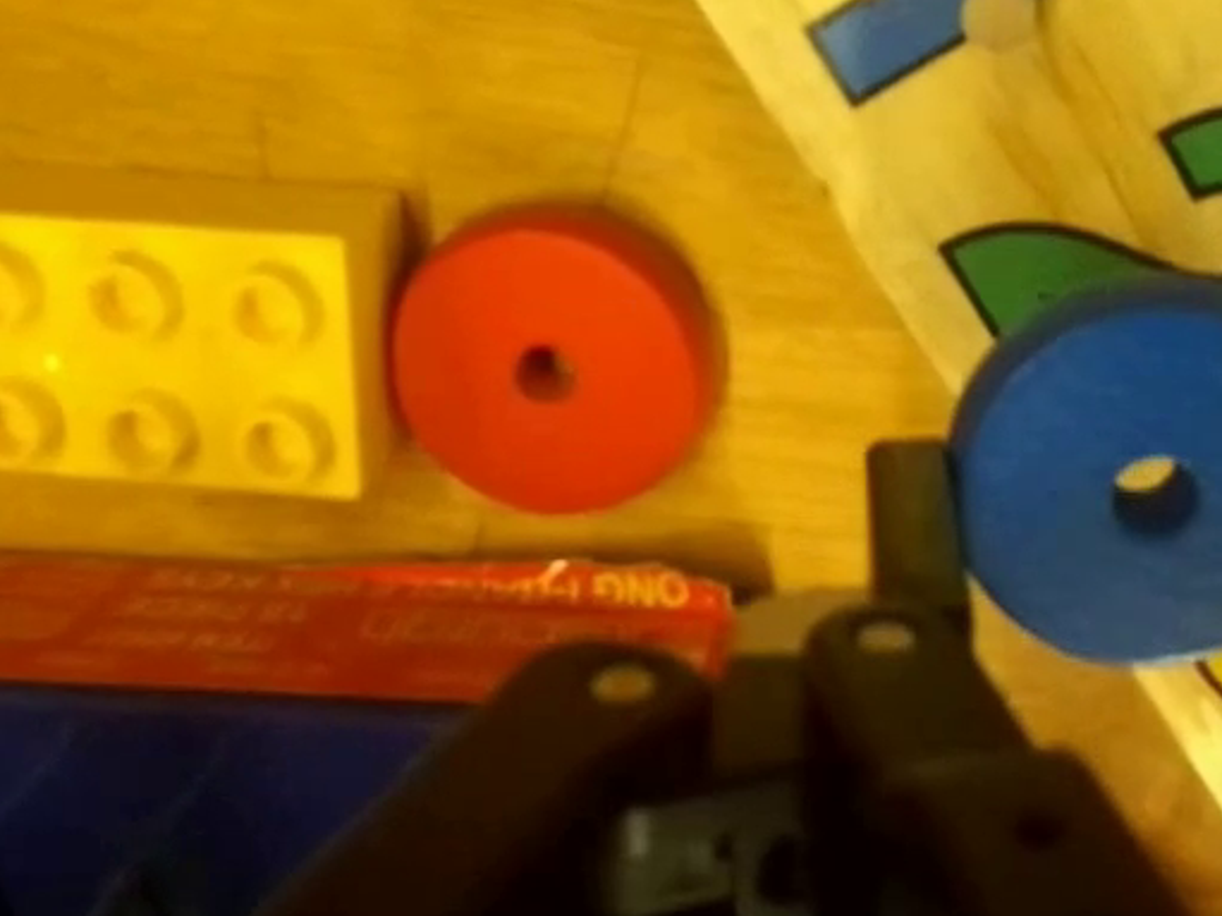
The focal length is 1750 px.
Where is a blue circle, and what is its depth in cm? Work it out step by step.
Position in the image: (1151, 572)
Opposite edges: (1119, 289), (1192, 658)
Span in pixels = √((1192 − 1119)² + (658 − 289)²) = 376 px
True span ≈ 3.4 cm
Depth = focal length × true span / span in pixels = 1750 × 3.4 / 376 = 15.8 cm
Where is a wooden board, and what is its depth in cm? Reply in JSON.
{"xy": [1163, 135], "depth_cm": 18.4}
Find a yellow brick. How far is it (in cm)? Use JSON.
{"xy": [111, 345], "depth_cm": 19.2}
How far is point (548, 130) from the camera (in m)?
0.20
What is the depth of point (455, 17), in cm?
19.5
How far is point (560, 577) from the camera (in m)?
0.21
